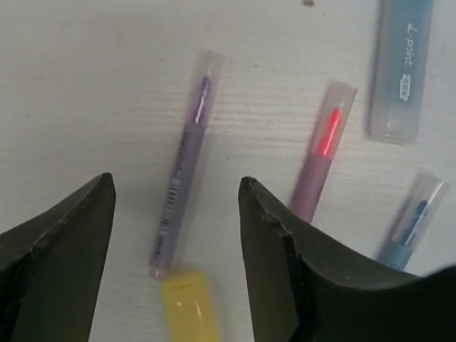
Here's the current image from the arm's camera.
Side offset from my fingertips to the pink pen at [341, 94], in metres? Right: 0.083 m
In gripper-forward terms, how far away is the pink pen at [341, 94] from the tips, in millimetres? 81 mm
